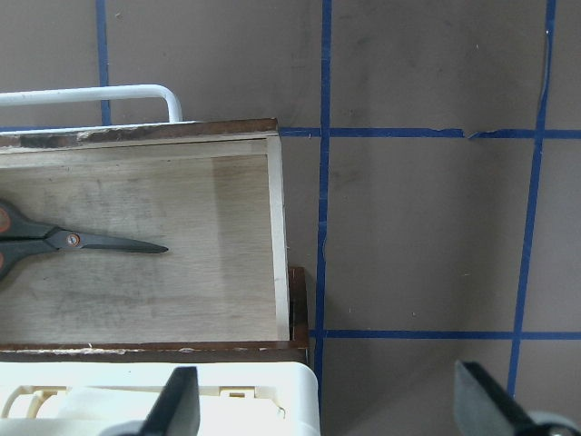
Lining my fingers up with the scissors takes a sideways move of 24cm left.
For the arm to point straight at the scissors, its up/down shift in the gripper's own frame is 2cm up.
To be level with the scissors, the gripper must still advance 20cm.
